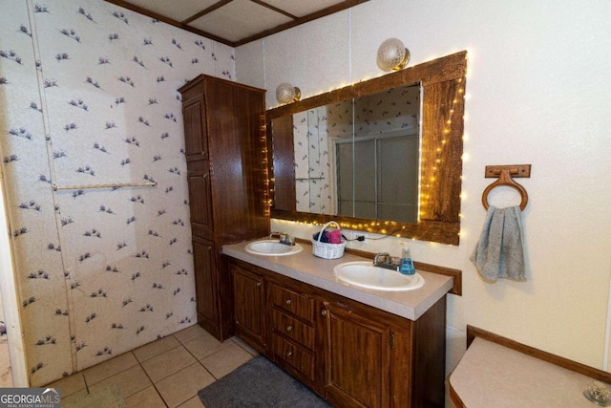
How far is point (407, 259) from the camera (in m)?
1.57
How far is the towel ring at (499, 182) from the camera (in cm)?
131.6
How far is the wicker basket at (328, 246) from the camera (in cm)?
187.2
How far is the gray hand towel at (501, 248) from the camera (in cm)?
129.9
